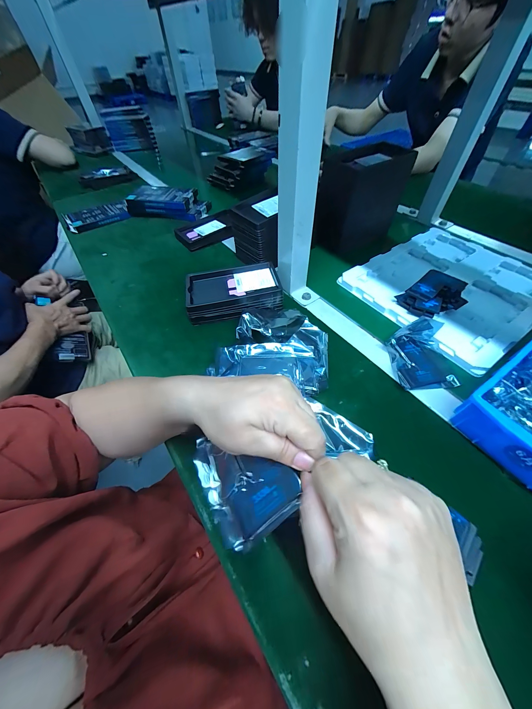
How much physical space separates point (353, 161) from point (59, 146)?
1138mm

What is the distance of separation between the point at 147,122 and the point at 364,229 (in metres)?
1.232

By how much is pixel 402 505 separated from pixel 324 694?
0.621ft

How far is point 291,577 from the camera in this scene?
21.9 centimetres

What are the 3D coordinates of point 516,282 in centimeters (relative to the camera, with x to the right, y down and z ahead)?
(47.4, -13.7, 46.3)

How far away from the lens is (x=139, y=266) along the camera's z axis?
536 millimetres

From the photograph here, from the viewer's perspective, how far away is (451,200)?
80.3cm

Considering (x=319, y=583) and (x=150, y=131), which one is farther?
(x=150, y=131)

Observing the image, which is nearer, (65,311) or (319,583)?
(319,583)

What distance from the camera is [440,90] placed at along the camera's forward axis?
90.1 cm

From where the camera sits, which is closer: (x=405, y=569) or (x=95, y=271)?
(x=405, y=569)

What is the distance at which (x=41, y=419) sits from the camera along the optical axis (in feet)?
0.786

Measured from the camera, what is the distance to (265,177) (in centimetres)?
79.7

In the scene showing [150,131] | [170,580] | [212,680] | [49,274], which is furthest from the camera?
[150,131]

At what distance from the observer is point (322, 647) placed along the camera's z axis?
0.193 metres

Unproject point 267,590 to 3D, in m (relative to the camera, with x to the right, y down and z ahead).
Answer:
(0.001, 0.209, 0.215)

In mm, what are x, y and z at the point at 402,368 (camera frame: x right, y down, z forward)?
(197, 21, 352)

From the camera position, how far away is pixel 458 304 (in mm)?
400

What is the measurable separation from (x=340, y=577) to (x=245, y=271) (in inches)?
17.02

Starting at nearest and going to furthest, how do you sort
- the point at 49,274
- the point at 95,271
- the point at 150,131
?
the point at 95,271 < the point at 49,274 < the point at 150,131

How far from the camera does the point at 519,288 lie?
1.475 ft

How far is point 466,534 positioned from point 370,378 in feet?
0.609

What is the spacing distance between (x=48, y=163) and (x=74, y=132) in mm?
359
